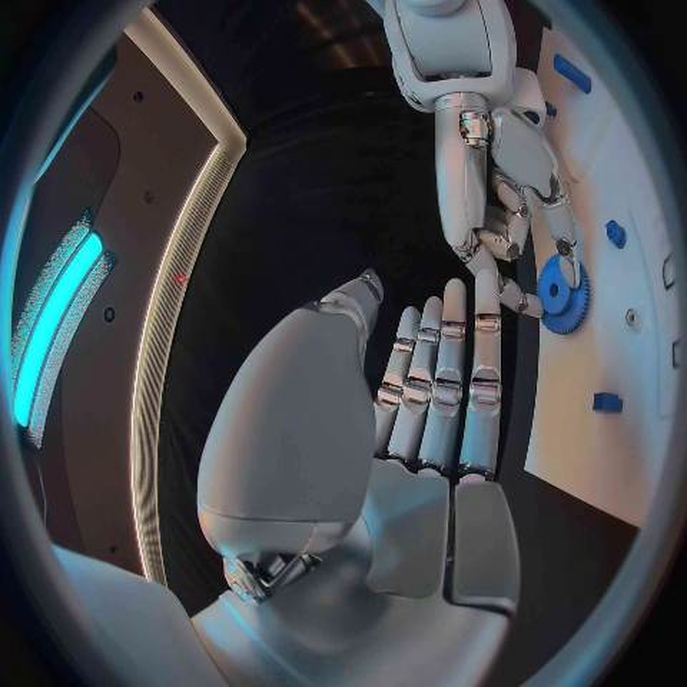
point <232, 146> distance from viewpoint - 1.09 metres.
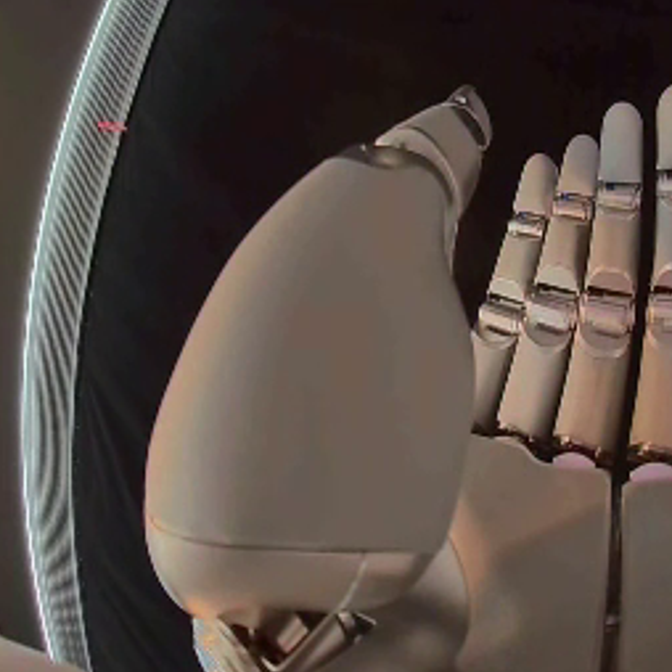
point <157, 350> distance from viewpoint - 0.93 metres.
